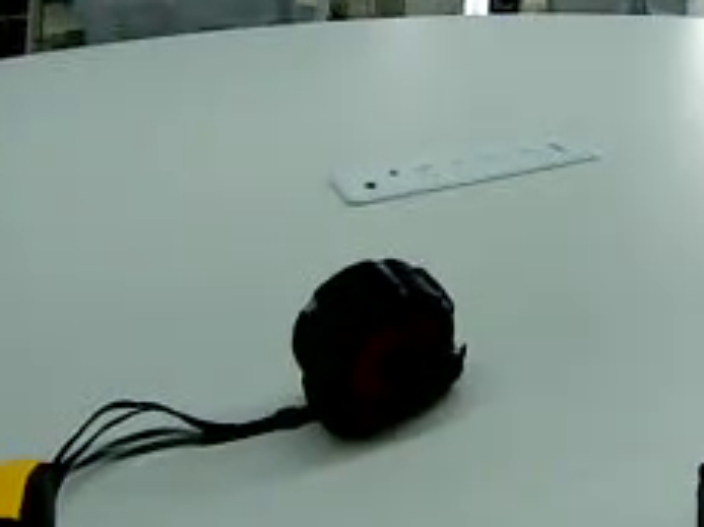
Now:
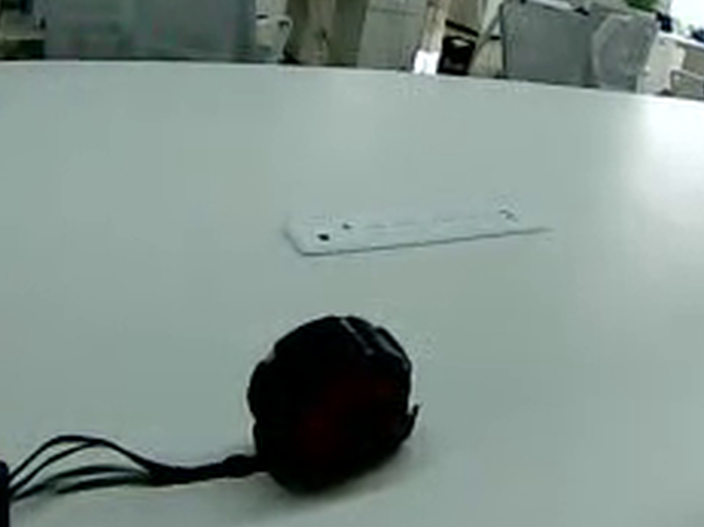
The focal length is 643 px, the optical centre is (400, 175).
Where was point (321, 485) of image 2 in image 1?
[372, 432]
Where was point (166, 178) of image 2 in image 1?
[211, 144]
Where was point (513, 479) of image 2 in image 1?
[567, 414]
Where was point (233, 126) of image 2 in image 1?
[276, 86]
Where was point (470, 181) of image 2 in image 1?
[518, 116]
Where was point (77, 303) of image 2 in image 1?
[128, 274]
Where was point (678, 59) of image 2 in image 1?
out of view
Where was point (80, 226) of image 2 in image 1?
[128, 201]
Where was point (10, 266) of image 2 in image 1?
[61, 247]
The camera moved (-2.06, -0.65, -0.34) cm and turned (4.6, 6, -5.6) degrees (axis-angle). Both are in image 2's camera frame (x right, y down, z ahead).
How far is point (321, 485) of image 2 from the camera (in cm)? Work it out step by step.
In image 1: (372, 432)
Lens distortion: too large to triangulate
Estimated depth: about 32.0 cm
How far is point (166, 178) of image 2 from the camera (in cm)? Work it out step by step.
In image 1: (211, 144)
Lens distortion: too large to triangulate
Estimated depth: about 62.1 cm
